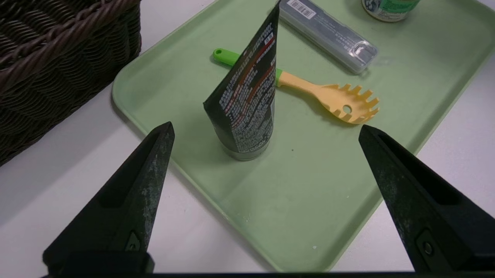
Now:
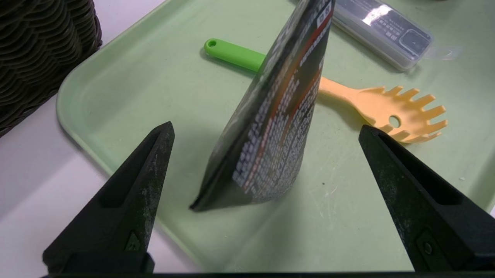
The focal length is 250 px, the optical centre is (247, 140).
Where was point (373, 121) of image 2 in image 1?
[328, 107]
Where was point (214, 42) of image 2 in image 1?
[220, 51]
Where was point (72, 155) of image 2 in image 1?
[120, 126]
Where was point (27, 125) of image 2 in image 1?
[90, 105]
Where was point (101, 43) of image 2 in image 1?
[141, 50]
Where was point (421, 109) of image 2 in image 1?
[366, 100]
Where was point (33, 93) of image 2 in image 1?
[97, 83]
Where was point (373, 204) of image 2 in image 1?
[326, 165]
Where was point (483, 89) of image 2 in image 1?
[416, 89]
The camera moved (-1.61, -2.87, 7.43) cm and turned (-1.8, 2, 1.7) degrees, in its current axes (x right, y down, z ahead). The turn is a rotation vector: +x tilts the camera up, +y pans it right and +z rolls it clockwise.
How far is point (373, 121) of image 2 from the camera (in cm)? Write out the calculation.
Same point in image 1: (328, 107)
Lens distortion: small
Without the rotation = (328, 107) rotated by (1.8, -2, -1.7) degrees = (318, 97)
Parallax in x = 318 - 373 = -55 px
Pixels from centre = 318 - 247 = 71 px
Depth = (focal length * move right - pixels from centre * move ahead) / parallax = (250 * (-1.61) - 71 * 7.43) / (-55) = (-402.5 - 527.53) / (-55) = -930.03 / (-55) = 16.9 cm
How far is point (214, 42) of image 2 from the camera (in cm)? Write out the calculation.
Same point in image 1: (220, 51)
Lens distortion: small
Without the rotation = (220, 51) rotated by (1.8, -2, -1.7) degrees = (208, 43)
Parallax in x = 208 - 214 = -6 px, too small to triangulate
Estimated depth: about 19.0 cm
